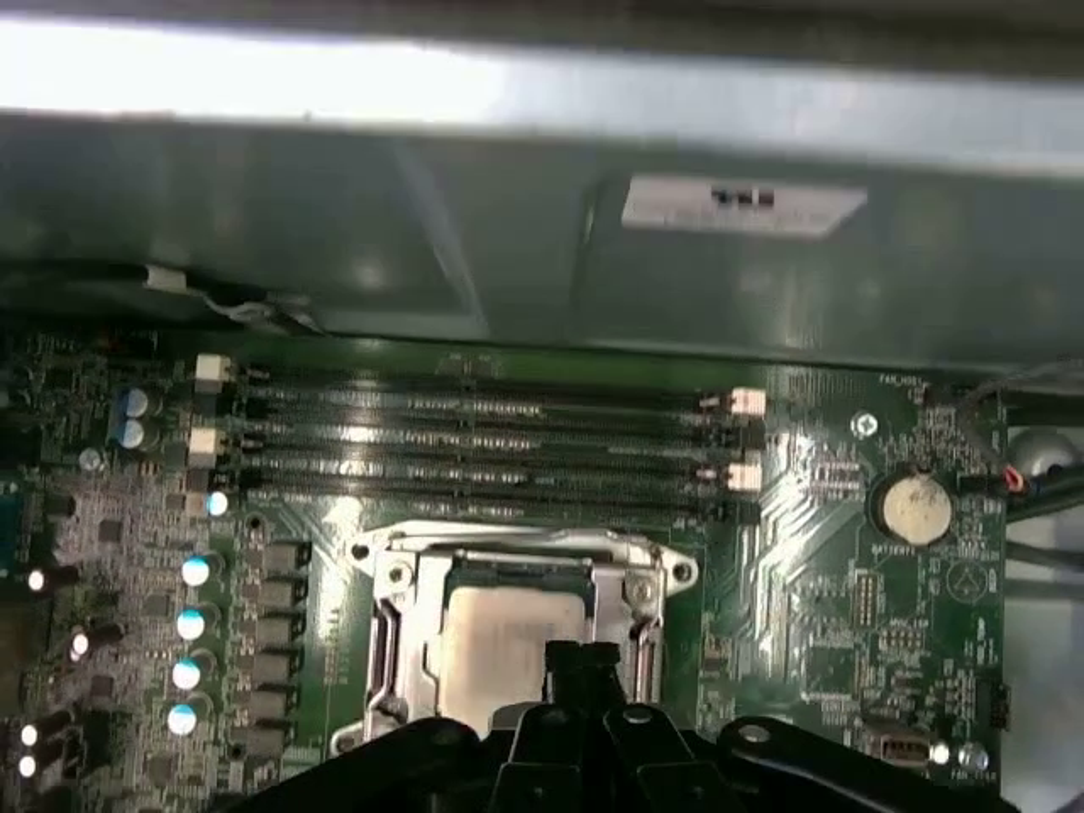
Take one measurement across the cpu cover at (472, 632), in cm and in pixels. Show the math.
True span ≈ 8.3 cm
Edge pixels: (369, 628), (664, 641)
Span in the image = √((664 − 369)² + (641 − 628)²) = 295 px
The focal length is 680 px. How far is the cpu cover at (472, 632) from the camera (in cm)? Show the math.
Depth = focal length × true span / span in the image = 680 × 8.3 / 295 = 19.1 cm
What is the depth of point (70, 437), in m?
0.198
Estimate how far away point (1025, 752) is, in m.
0.207
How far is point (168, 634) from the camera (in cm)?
19.5
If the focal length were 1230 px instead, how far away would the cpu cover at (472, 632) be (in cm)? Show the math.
Depth = focal length × true span / span in the image = 1230 × 8.3 / 295 = 34.6 cm
